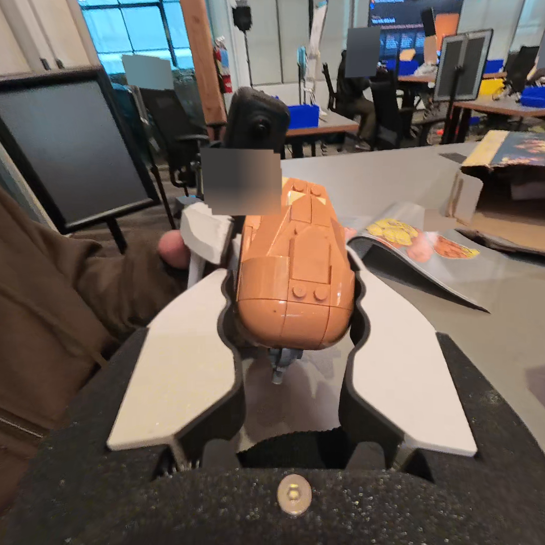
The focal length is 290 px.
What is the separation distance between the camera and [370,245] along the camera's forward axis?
374mm

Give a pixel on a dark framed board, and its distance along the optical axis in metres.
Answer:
(64, 146), 0.716 metres

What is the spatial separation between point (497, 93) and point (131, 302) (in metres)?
3.15

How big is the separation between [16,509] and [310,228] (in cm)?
10.2

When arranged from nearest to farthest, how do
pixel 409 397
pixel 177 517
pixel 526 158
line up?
pixel 177 517 < pixel 409 397 < pixel 526 158

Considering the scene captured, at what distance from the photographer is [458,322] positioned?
25.9 centimetres

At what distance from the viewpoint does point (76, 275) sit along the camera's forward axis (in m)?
0.34

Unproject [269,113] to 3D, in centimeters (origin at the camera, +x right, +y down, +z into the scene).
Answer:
(0.0, -11.7, 22.6)

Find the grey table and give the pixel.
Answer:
(511, 320)

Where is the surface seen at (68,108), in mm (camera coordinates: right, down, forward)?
(-438, -351, 701)

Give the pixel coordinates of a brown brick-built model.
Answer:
(294, 275)

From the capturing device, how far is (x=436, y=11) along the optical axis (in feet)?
16.30

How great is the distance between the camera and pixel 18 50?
2477mm

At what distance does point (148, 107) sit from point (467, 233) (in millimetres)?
2226

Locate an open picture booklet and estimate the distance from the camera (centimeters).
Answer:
(421, 255), 30.7 centimeters

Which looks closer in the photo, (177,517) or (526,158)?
(177,517)

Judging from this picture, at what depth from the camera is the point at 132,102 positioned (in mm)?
1772

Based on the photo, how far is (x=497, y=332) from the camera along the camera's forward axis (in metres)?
0.24

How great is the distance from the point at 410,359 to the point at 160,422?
0.07 meters

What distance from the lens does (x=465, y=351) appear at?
0.23 meters

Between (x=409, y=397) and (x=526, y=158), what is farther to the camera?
(x=526, y=158)
